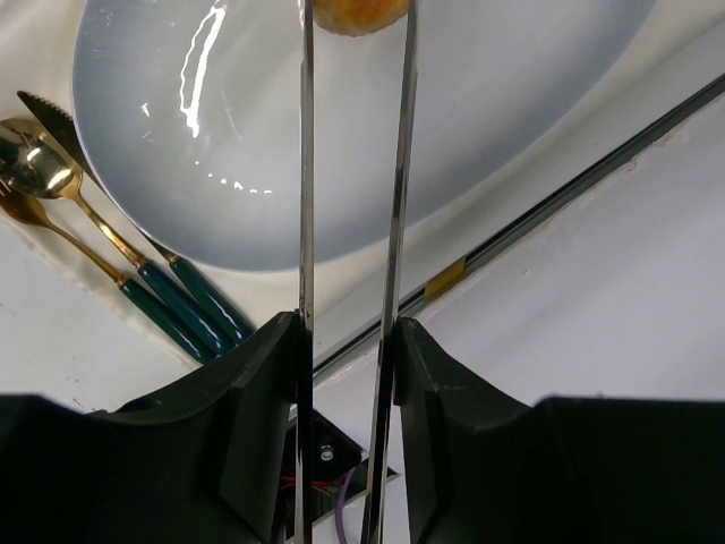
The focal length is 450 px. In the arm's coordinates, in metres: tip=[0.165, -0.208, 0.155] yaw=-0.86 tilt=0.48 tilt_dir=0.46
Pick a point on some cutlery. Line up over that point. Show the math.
Cutlery: pixel (53, 118)
Spot straight below the gripper: (326, 218)
Error right in the image: about -0.142 m
Error up in the image: about 0.056 m
Image right, in the arm's axes = (cos(yaw), sin(yaw)) = (cos(-0.86), sin(-0.86)) = (0.652, -0.758)
Image up, in the arm's axes = (-sin(yaw), cos(yaw)) = (0.758, 0.652)
Move = error right * image right + error up * image up = -0.142 * (0.652, -0.758) + 0.056 * (0.758, 0.652) = (-0.050, 0.144) m
Goal = tip + move = (0.165, -0.208) + (-0.050, 0.144) = (0.115, -0.064) m
Length of the move = sqrt((-0.050)^2 + 0.144^2) = 0.152 m
Lined up before the move (within 0.02 m)? 0.152 >= 0.02, so no
